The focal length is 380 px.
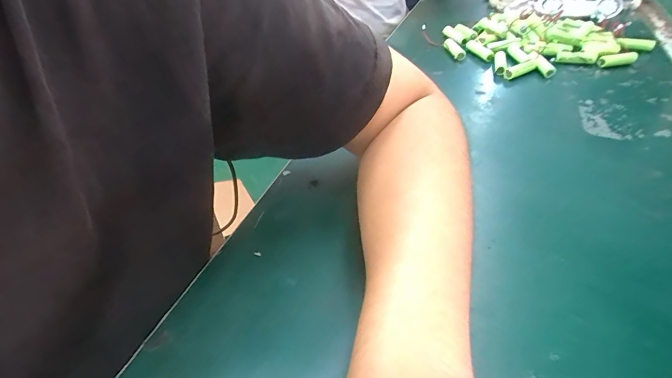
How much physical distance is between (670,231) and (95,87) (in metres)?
0.42

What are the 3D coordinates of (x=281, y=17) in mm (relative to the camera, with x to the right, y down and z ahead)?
(-31, -99, 218)

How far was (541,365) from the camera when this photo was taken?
0.22 metres

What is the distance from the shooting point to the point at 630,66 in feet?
1.70

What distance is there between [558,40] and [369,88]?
0.42 meters

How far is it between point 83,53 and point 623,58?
0.63 metres

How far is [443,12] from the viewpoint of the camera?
92.3 centimetres

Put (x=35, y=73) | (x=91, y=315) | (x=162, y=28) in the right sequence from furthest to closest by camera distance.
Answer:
(x=91, y=315) → (x=162, y=28) → (x=35, y=73)

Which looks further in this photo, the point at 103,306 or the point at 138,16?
the point at 103,306

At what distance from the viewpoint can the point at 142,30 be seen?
0.599ft

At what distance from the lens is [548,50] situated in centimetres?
53.6

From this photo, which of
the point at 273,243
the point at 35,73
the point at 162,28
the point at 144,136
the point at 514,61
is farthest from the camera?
the point at 514,61

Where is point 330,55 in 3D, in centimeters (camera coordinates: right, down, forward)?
(-0.3, -8.5, 24.2)

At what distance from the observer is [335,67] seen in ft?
0.81

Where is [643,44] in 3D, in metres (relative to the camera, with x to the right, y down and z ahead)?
(0.463, -0.218, 0.571)

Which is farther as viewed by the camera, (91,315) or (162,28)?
(91,315)

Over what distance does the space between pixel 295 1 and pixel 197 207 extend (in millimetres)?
145

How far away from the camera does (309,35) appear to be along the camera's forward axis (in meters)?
0.23

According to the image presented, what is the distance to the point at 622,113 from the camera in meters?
0.43

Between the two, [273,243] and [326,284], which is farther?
[273,243]

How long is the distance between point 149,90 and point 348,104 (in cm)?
12.4

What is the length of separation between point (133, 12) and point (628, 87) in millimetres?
560

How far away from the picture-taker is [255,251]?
0.940 feet
